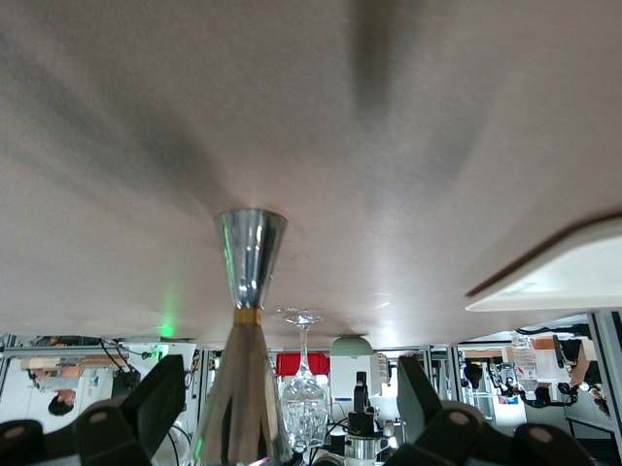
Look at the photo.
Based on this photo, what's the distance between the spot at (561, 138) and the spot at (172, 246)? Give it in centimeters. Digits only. 22.0
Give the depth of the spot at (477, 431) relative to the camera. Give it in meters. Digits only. 0.101
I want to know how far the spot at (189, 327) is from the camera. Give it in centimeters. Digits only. 78.6
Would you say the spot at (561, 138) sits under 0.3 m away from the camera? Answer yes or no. yes
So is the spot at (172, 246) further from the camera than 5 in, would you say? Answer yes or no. yes
